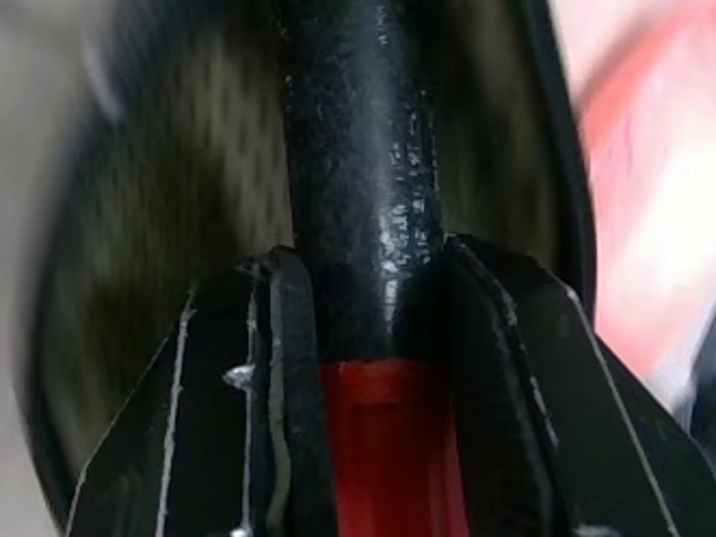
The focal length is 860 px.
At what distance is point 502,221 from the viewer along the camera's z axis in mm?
113

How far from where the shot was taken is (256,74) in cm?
11.5

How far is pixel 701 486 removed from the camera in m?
0.07

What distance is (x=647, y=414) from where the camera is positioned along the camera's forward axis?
70mm

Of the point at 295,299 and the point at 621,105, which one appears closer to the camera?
the point at 295,299

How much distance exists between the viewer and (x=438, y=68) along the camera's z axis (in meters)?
0.11

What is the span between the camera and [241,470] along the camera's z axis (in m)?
0.06

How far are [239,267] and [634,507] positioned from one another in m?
0.04

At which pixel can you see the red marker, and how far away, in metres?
(370, 377), 0.095 metres

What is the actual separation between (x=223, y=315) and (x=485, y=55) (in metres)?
0.05

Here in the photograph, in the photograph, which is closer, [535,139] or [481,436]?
[481,436]

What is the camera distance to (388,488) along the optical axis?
0.10 m

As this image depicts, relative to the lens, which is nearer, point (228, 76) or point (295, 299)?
point (295, 299)

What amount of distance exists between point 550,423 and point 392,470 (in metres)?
0.03

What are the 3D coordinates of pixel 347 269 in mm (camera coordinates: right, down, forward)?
(-1, 0, 95)

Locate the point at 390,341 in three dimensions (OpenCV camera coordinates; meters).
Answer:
(0.003, 0.008, 0.095)

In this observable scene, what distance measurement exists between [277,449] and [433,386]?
1.29 inches

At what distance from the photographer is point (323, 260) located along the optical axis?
0.315ft
